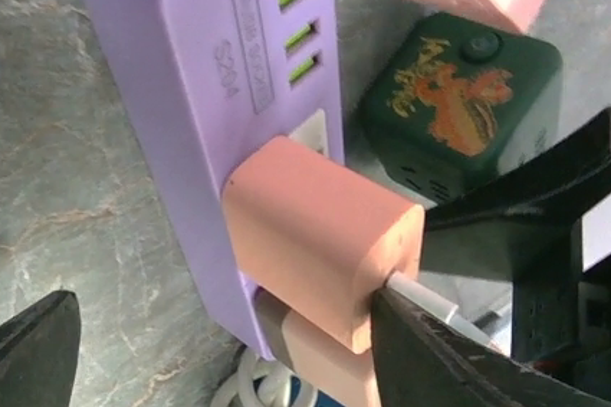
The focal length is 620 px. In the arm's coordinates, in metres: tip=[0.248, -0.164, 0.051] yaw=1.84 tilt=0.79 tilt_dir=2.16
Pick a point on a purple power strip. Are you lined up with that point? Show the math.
Purple power strip: at (186, 51)
Going straight down, the gripper lands at: (108, 218)
Error right in the picture: about 0.005 m
Error up in the picture: about 0.058 m
Picture right, in the arm's axes = (cos(yaw), sin(yaw)) = (cos(1.84), sin(1.84)) = (-0.266, 0.964)
Picture up, in the arm's axes = (-sin(yaw), cos(yaw)) = (-0.964, -0.266)
Move = error right * picture right + error up * picture up = 0.005 * (-0.266, 0.964) + 0.058 * (-0.964, -0.266) = (-0.057, -0.011) m
Goal = tip + move = (0.248, -0.164) + (-0.057, -0.011) = (0.191, -0.175) m
Distance to move = sqrt((-0.057)^2 + (-0.011)^2) = 0.058 m
Lined up (within 0.02 m)? 0.058 >= 0.02, so no
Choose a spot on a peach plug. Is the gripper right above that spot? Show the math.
Peach plug: at (314, 238)
Going straight down, the gripper lands at: (108, 218)
Error right in the picture: about 0.016 m
Error up in the picture: about 0.018 m, ignoring height (the point only appears below the landing spot because of the viewpoint)
Picture right, in the arm's axes = (cos(yaw), sin(yaw)) = (cos(1.84), sin(1.84)) = (-0.266, 0.964)
Picture up, in the arm's axes = (-sin(yaw), cos(yaw)) = (-0.964, -0.266)
Move = error right * picture right + error up * picture up = 0.016 * (-0.266, 0.964) + 0.018 * (-0.964, -0.266) = (-0.022, 0.011) m
Goal = tip + move = (0.248, -0.164) + (-0.022, 0.011) = (0.226, -0.153) m
Distance to move = sqrt((-0.022)^2 + 0.011^2) = 0.025 m
Lined up (within 0.02 m)? 0.025 >= 0.02, so no
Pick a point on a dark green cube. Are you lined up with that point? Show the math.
Dark green cube: at (459, 99)
Going straight down, the gripper lands at: (108, 218)
Error right in the picture: about 0.130 m
Error up in the picture: about 0.004 m
Picture right, in the arm's axes = (cos(yaw), sin(yaw)) = (cos(1.84), sin(1.84)) = (-0.266, 0.964)
Picture up, in the arm's axes = (-sin(yaw), cos(yaw)) = (-0.964, -0.266)
Move = error right * picture right + error up * picture up = 0.130 * (-0.266, 0.964) + 0.004 * (-0.964, -0.266) = (-0.038, 0.124) m
Goal = tip + move = (0.248, -0.164) + (-0.038, 0.124) = (0.210, -0.040) m
Distance to move = sqrt((-0.038)^2 + 0.124^2) = 0.130 m
Lined up (within 0.02 m)? 0.130 >= 0.02, so no
